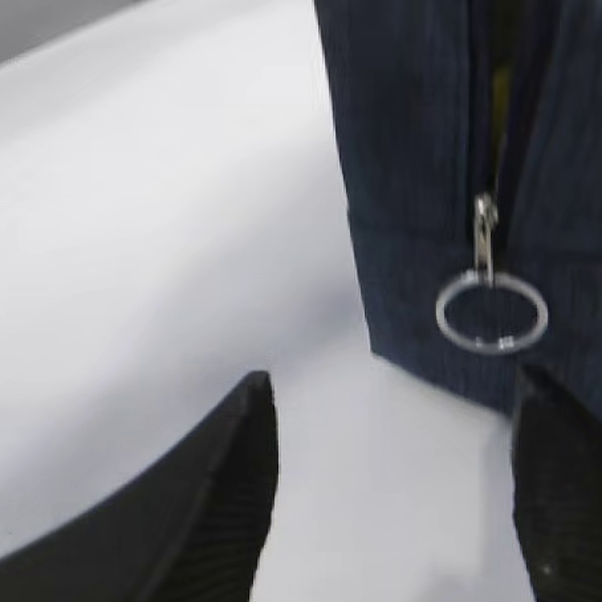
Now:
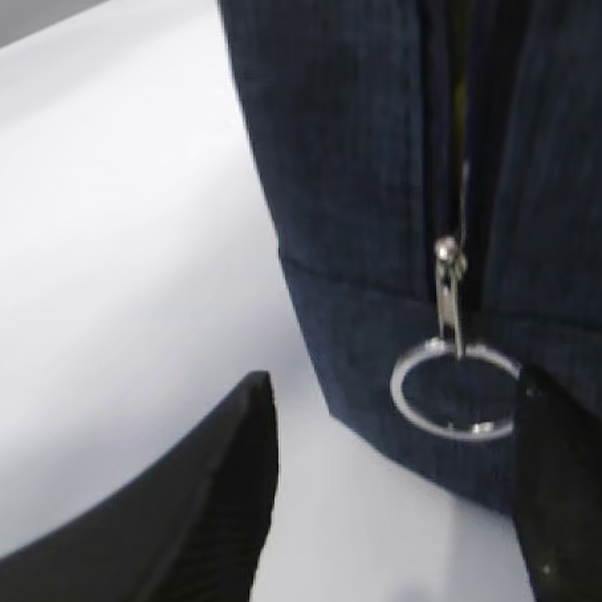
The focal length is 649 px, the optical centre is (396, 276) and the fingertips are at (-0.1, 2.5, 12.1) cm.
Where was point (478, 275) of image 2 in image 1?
[506, 223]
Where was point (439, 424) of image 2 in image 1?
[471, 340]
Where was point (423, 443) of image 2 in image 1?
[453, 363]
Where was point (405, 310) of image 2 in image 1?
[447, 252]
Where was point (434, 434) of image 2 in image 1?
[466, 349]
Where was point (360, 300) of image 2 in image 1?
[411, 247]
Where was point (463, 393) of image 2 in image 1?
[489, 314]
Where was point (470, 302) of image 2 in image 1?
[498, 243]
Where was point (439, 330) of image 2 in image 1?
[475, 266]
